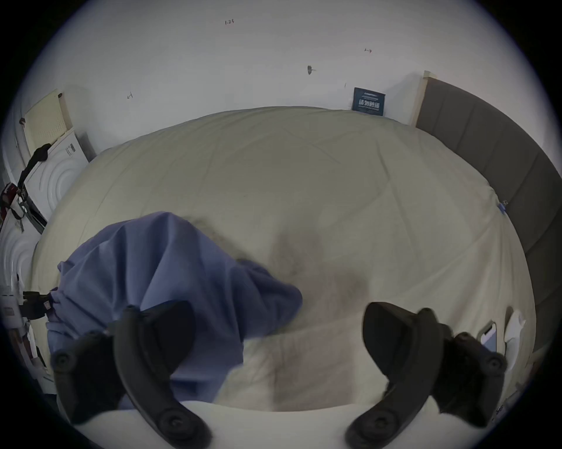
* **camera-to-point x=306, y=141 distance:** 34.2 cm
* **point x=392, y=170/point x=348, y=321 farther from lens:** point x=392, y=170
* **extra camera distance point x=383, y=125 compared to point x=347, y=285:** 31.7 cm
* **closest between point x=271, y=141 and point x=364, y=251:** point x=364, y=251
